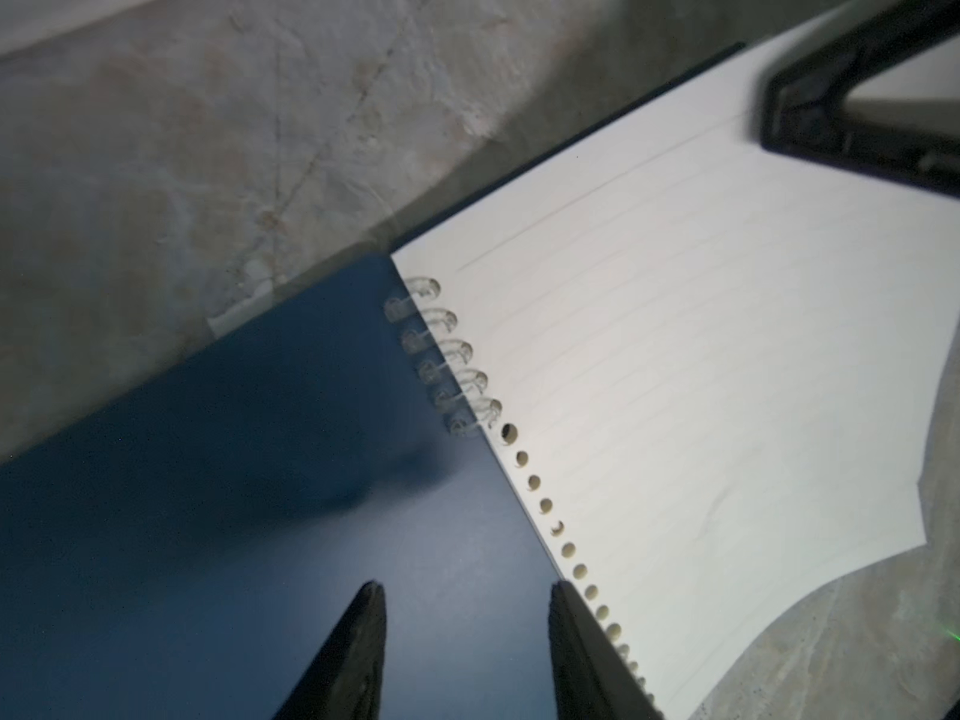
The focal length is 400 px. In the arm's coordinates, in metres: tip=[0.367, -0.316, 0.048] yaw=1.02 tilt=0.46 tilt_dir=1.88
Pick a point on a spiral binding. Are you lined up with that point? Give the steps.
Spiral binding: pixel (456, 381)
Where the gripper would land: (431, 517)
Error right in the image ≈ 0.007 m
Error up in the image ≈ 0.042 m
Image right, in the arm's axes = (cos(yaw), sin(yaw)) = (cos(1.02), sin(1.02)) = (0.523, 0.852)
Image up, in the arm's axes = (-sin(yaw), cos(yaw)) = (-0.852, 0.523)
Move = error right × image right + error up × image up = 0.007 × (0.523, 0.852) + 0.042 × (-0.852, 0.523) = (-0.032, 0.028) m
Goal = tip + move = (0.367, -0.316) + (-0.032, 0.028) = (0.335, -0.288) m
Distance to move = √((-0.032)² + 0.028²) = 0.043 m
Lined up (within 0.02 m)? 0.043 ≥ 0.02, so no
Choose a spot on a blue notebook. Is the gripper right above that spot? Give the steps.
Blue notebook: pixel (140, 576)
Where the gripper would land: (431, 517)
Error right in the image ≈ -0.080 m
Error up in the image ≈ -0.003 m
Image right, in the arm's axes = (cos(yaw), sin(yaw)) = (cos(1.02), sin(1.02)) = (0.523, 0.852)
Image up, in the arm's axes = (-sin(yaw), cos(yaw)) = (-0.852, 0.523)
Move = error right × image right + error up × image up = -0.080 × (0.523, 0.852) + (-0.003) × (-0.852, 0.523) = (-0.039, -0.070) m
Goal = tip + move = (0.367, -0.316) + (-0.039, -0.070) = (0.328, -0.386) m
Distance to move = √((-0.039)² + (-0.070)²) = 0.080 m
Lined up (within 0.02 m)? 0.080 ≥ 0.02, so no
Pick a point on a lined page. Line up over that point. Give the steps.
Lined page: pixel (704, 298)
Where the gripper would land: (431, 517)
Error right in the image ≈ 0.092 m
Error up in the image ≈ 0.066 m
Image right, in the arm's axes = (cos(yaw), sin(yaw)) = (cos(1.02), sin(1.02)) = (0.523, 0.852)
Image up, in the arm's axes = (-sin(yaw), cos(yaw)) = (-0.852, 0.523)
Move = error right × image right + error up × image up = 0.092 × (0.523, 0.852) + 0.066 × (-0.852, 0.523) = (-0.008, 0.113) m
Goal = tip + move = (0.367, -0.316) + (-0.008, 0.113) = (0.359, -0.203) m
Distance to move = √((-0.008)² + 0.113²) = 0.113 m
Lined up already (within 0.02 m)? 0.113 ≥ 0.02, so no
